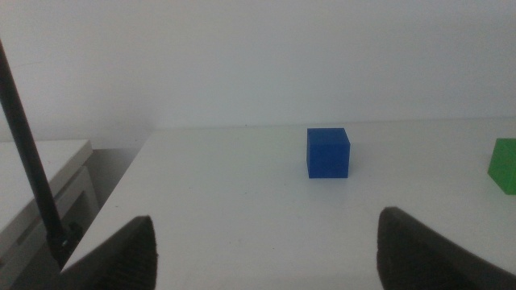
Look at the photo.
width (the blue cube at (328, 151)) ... 2 inches.
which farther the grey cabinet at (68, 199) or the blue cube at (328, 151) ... The grey cabinet.
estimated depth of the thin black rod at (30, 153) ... 17 inches.
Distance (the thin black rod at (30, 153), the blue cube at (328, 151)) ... 14 inches.
